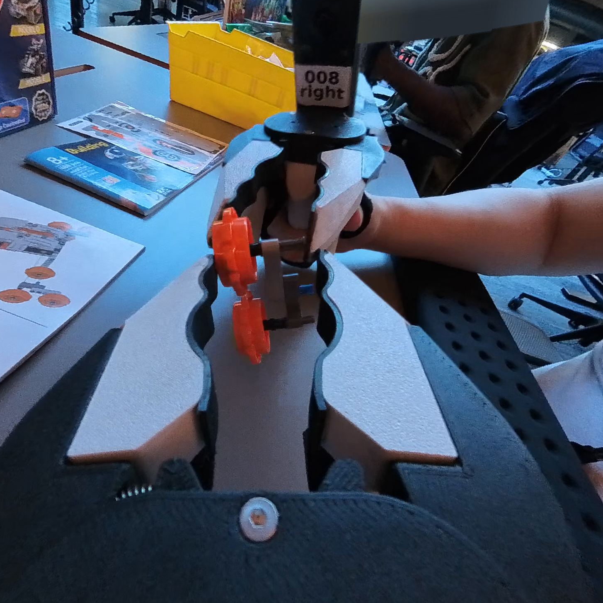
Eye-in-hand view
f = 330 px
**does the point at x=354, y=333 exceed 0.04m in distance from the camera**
Yes.

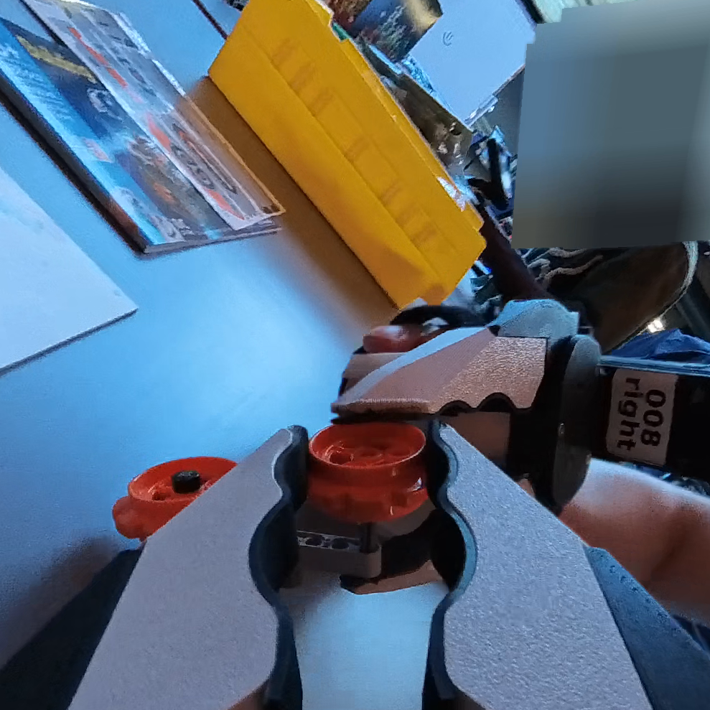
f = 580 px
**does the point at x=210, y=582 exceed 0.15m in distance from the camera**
No.

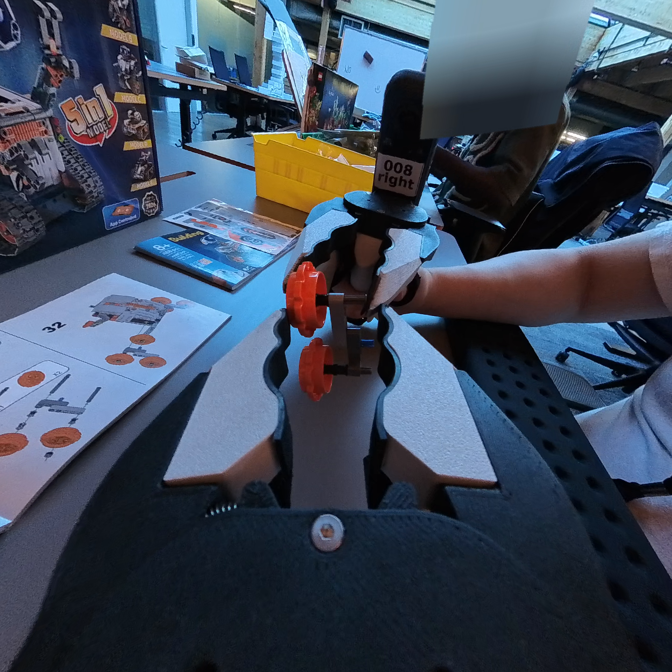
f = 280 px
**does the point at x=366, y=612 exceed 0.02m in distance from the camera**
Yes.

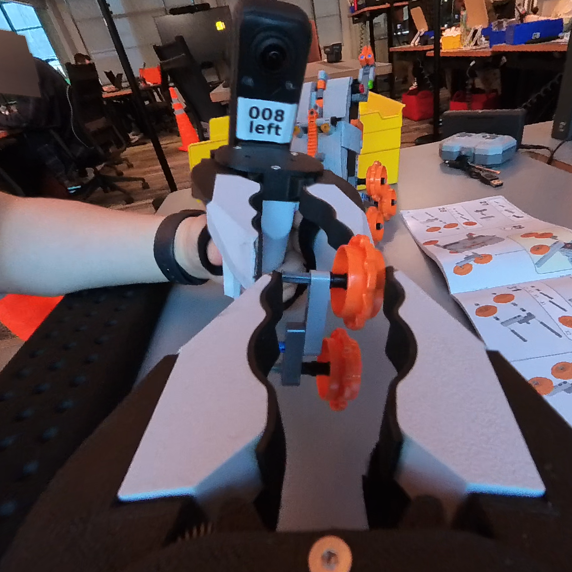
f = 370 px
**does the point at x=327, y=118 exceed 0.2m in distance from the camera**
Yes.

